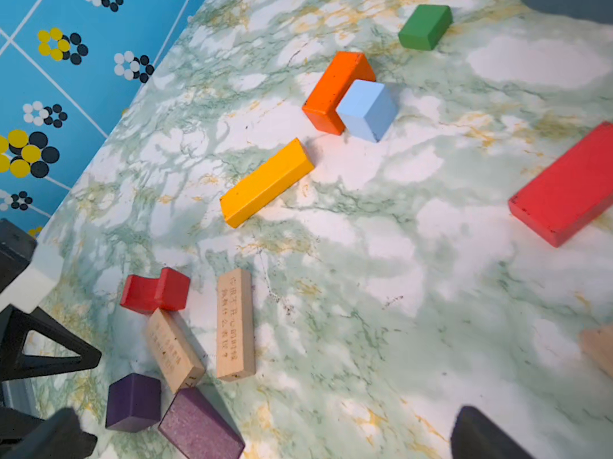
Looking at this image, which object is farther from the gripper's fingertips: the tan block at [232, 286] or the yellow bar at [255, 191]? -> yellow bar
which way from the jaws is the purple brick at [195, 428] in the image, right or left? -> left
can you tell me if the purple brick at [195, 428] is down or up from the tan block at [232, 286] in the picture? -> down
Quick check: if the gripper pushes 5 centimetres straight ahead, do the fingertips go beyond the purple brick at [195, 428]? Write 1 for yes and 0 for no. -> 0
